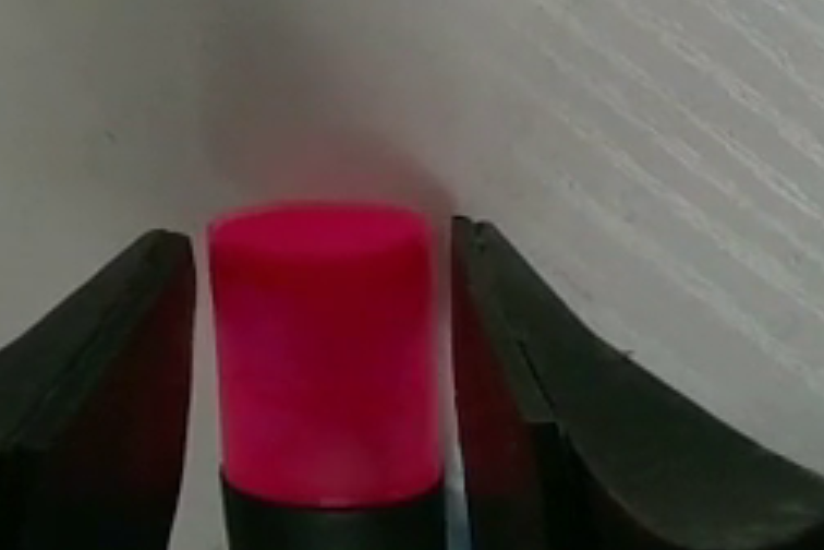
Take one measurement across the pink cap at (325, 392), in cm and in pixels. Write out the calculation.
Physical size ~ 3.5 cm
Opposite edges: (322, 203), (327, 508)
Apparent size = sqrt((327 - 322)**2 + (508 - 203)**2) = 305 px
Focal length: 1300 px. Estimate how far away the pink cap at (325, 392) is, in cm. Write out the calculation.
Depth = focal length * physical size / apparent size = 1300 * 3.5 / 305 = 14.9 cm
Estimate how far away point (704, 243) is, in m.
0.153
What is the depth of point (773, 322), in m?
0.154
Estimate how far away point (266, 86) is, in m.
0.157
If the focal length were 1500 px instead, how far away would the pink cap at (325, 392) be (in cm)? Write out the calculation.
Depth = focal length * physical size / apparent size = 1500 * 3.5 / 305 = 17.2 cm
